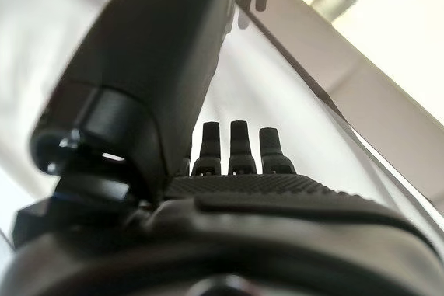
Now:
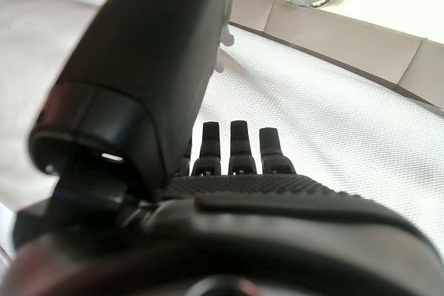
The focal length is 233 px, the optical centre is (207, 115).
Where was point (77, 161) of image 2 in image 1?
on the gripper
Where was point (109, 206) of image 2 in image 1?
on the gripper
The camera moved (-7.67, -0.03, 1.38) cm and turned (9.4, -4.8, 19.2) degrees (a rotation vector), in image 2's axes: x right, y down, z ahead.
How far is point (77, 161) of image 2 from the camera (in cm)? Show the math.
Same point in image 1: it moves with the camera, so can't triangulate
Estimated depth ~ 5.7 cm
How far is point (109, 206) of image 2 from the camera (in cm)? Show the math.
Same point in image 1: it moves with the camera, so can't triangulate
Estimated depth ~ 5.3 cm
